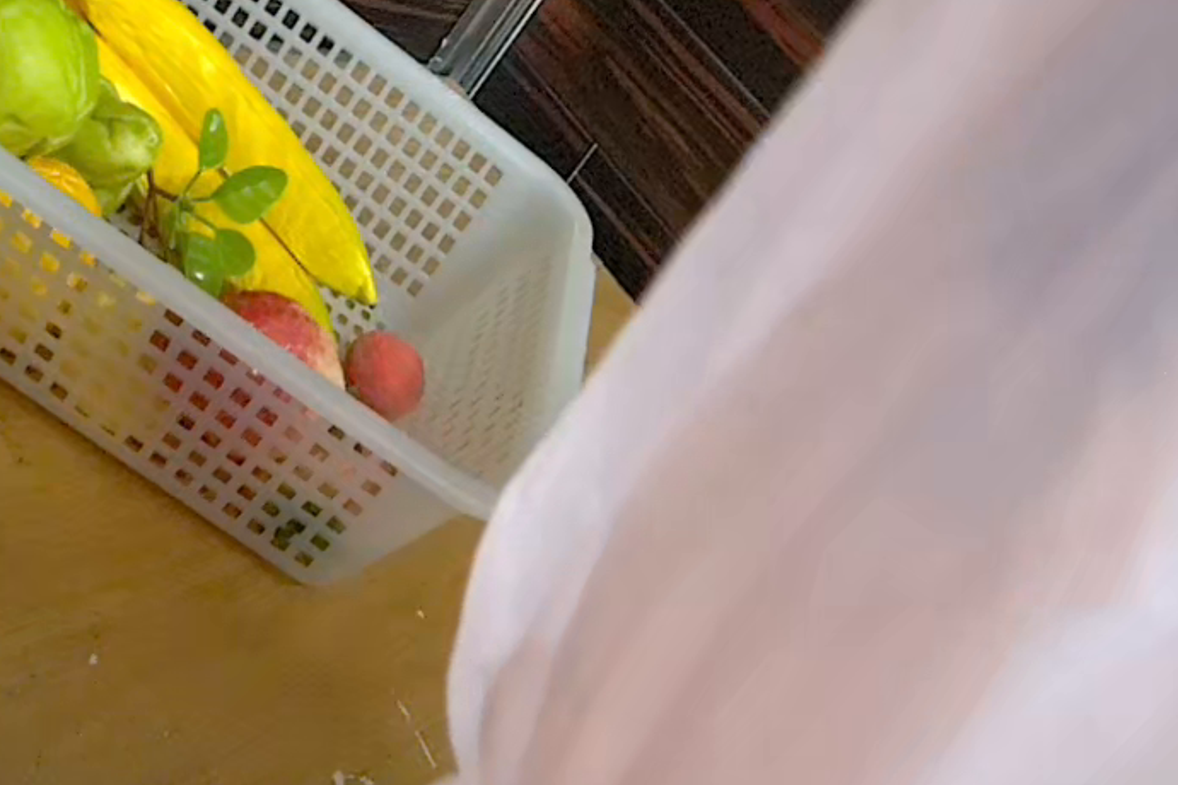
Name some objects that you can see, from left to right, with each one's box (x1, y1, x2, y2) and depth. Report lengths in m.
- green fruit: [60, 82, 164, 212]; 0.437 m
- small red fruit: [345, 331, 425, 420]; 0.507 m

